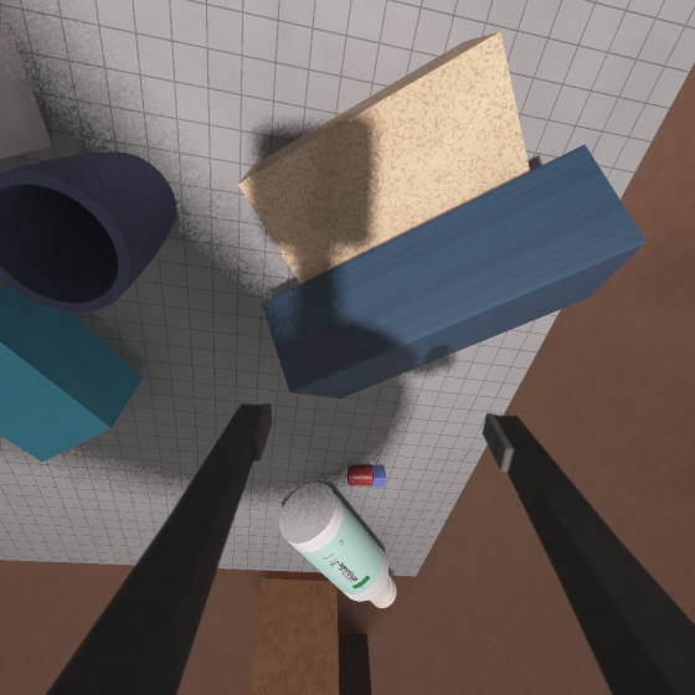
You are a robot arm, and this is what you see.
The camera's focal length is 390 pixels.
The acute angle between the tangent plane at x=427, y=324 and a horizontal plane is 48 degrees.
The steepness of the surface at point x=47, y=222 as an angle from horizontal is 87 degrees.
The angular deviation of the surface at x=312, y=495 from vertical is 0 degrees.
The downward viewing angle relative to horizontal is 55 degrees.
